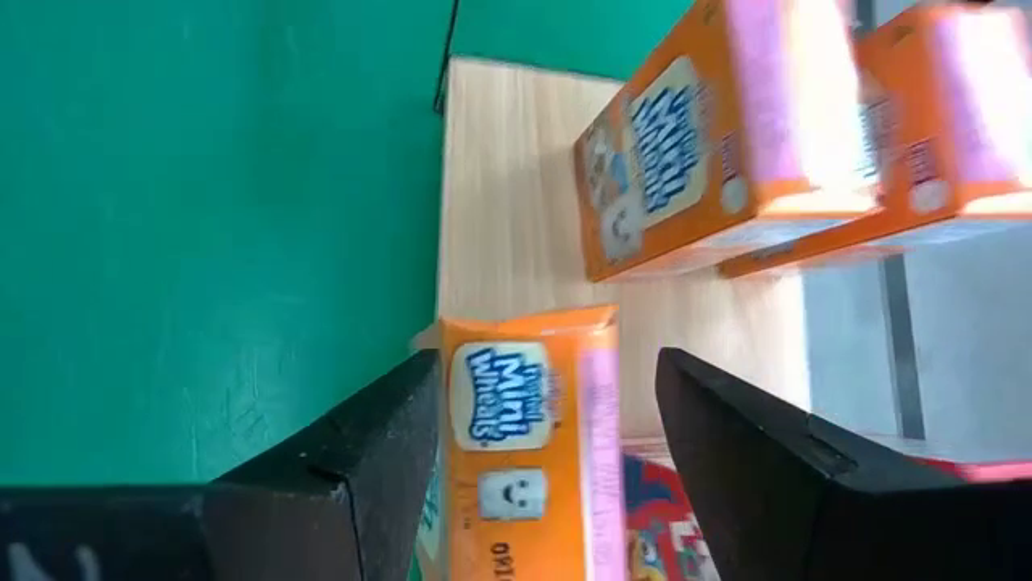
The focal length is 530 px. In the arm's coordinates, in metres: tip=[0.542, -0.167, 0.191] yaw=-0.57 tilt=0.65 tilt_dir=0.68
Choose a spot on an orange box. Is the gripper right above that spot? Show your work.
Orange box: pixel (529, 436)
Where the gripper would land: (561, 379)
Gap right in the picture ≈ -0.008 m
Gap up in the picture ≈ -0.012 m
Picture right, in the arm's axes = (cos(yaw), sin(yaw)) = (cos(-0.57), sin(-0.57)) = (0.842, -0.540)
Picture up, in the arm's axes = (-sin(yaw), cos(yaw)) = (0.540, 0.842)
Move = gap right · picture right + gap up · picture up = -0.008 · (0.842, -0.540) + (-0.012) · (0.540, 0.842) = (-0.013, -0.006) m
Goal = tip + move = (0.542, -0.167) + (-0.013, -0.006) = (0.529, -0.173) m
Length of the move = √((-0.013)² + (-0.006)²) = 0.014 m
Lined up (within 0.02 m)? 0.014 < 0.02, so yes
